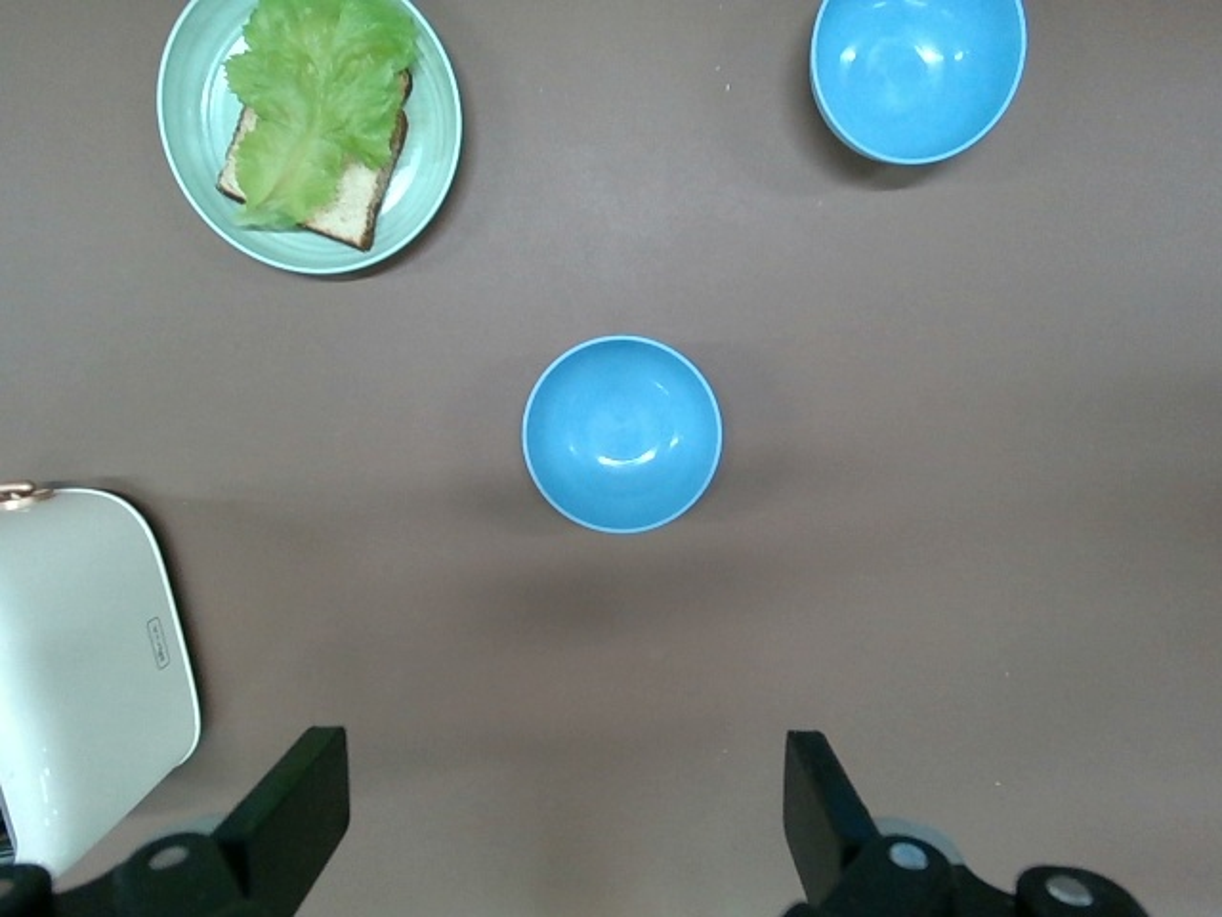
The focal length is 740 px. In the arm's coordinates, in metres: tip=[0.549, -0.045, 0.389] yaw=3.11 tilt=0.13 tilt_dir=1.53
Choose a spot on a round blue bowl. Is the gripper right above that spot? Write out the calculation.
Round blue bowl: pixel (621, 425)
Spot straight below the gripper: (603, 439)
Error right in the image ≈ 0.014 m
Error up in the image ≈ 0.009 m
Image right, in the arm's axes = (cos(yaw), sin(yaw)) = (cos(3.11), sin(3.11)) = (-1.000, 0.032)
Image up, in the arm's axes = (-sin(yaw), cos(yaw)) = (-0.032, -1.000)
Move = error right × image right + error up × image up = 0.014 × (-1.000, 0.032) + 0.009 × (-0.032, -1.000) = (-0.014, -0.009) m
Target = tip + move = (0.549, -0.045) + (-0.014, -0.009) = (0.535, -0.054) m
Length of the move = √((-0.014)² + (-0.009)²) = 0.017 m
Lined up (within 0.02 m)? 0.017 < 0.02, so yes
